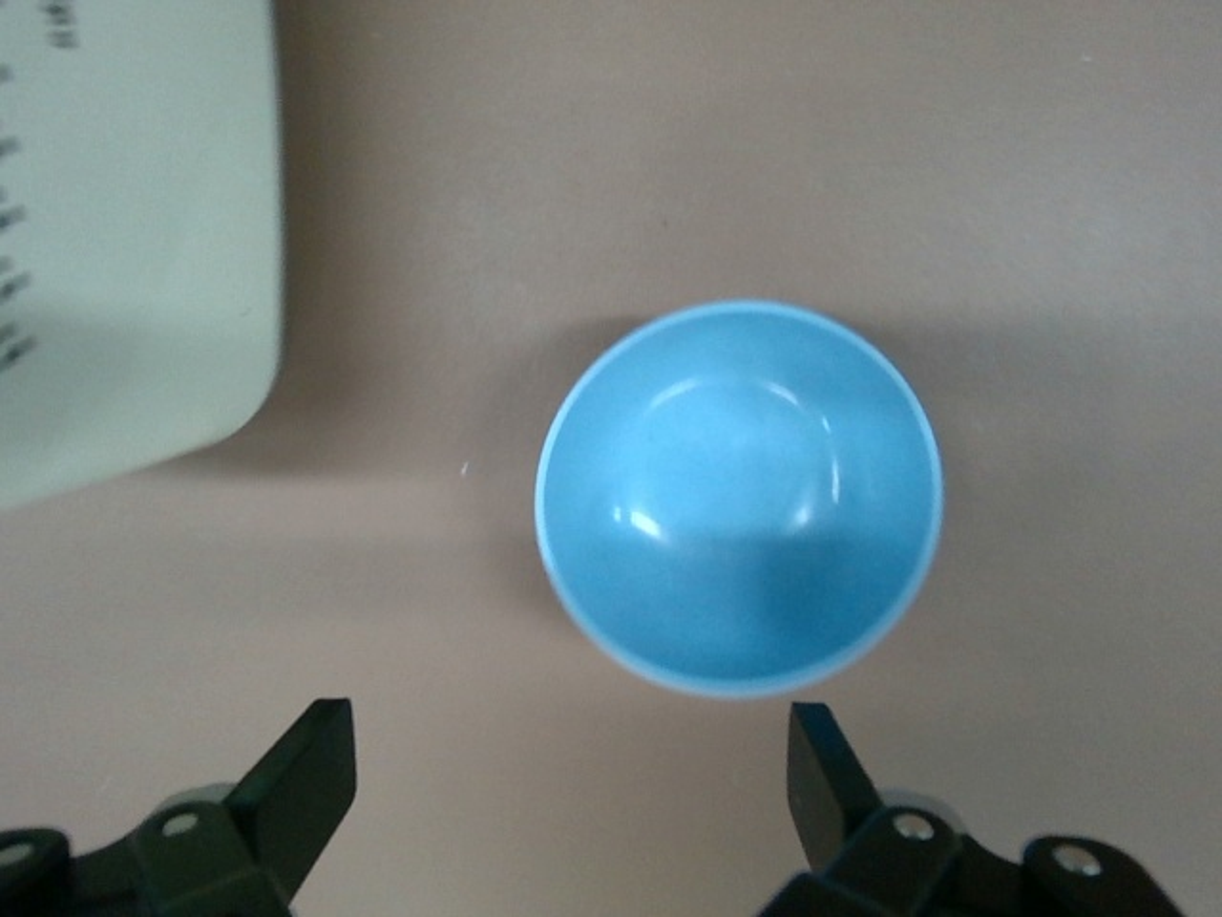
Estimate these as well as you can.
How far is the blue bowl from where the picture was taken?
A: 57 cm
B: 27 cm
B
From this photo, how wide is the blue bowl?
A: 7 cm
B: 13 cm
B
